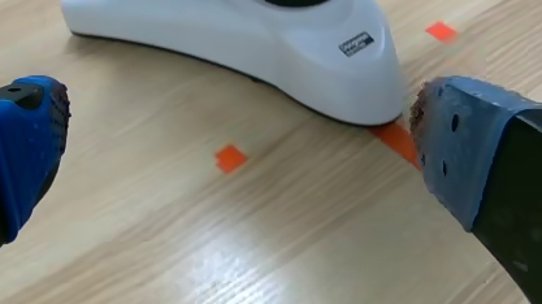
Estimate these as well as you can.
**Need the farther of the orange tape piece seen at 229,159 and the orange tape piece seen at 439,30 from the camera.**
The orange tape piece seen at 439,30

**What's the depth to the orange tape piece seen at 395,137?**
About 349 millimetres

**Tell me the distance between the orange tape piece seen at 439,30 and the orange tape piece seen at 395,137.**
About 128 millimetres

